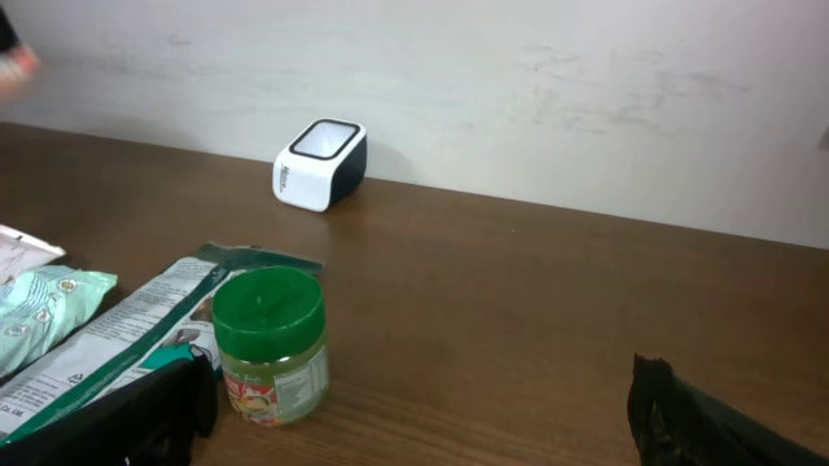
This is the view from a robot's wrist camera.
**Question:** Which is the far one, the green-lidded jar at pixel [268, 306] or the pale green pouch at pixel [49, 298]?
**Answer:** The pale green pouch

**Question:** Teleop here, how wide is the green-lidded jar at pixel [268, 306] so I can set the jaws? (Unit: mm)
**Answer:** About 61 mm

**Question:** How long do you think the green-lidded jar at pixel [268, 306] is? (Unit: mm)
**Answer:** About 98 mm

